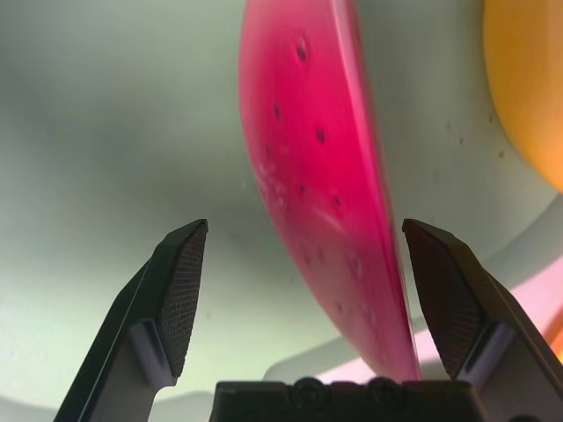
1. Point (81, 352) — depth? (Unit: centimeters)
Roughly 16.0 centimeters.
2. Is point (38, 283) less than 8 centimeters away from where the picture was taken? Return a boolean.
false
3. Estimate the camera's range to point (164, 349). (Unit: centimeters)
8.4 centimeters from the camera.
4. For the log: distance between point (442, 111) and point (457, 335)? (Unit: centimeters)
It comes to 9.0 centimeters.
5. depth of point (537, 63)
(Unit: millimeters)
It's 119 millimeters away.
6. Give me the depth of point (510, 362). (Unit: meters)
0.075 meters or so.
